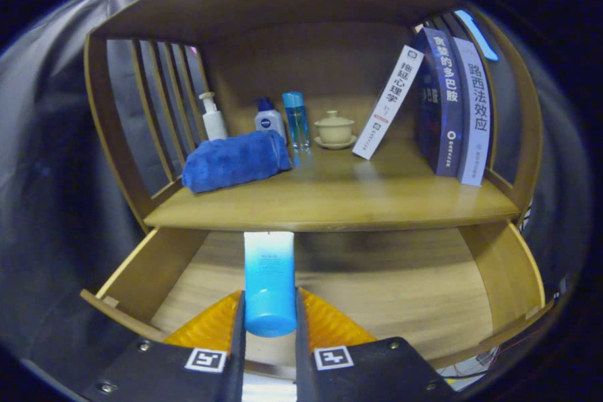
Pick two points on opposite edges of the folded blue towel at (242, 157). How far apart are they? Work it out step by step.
Real span ≈ 16.3 cm
Opposite edges: (182, 172), (285, 148)
Span in pixels = √((285 − 182)² + (172 − 148)²) = 106 px
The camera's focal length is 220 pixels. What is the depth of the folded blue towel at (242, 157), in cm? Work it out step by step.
Depth = focal length × real span ÷ span in pixels = 220 × 16.3 ÷ 106 = 33.8 cm
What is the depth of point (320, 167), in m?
0.352
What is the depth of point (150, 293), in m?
0.266
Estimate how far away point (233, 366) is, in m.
0.063
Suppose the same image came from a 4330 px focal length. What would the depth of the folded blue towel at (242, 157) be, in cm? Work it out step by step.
Depth = focal length × real span ÷ span in pixels = 4330 × 16.3 ÷ 106 = 665.8 cm
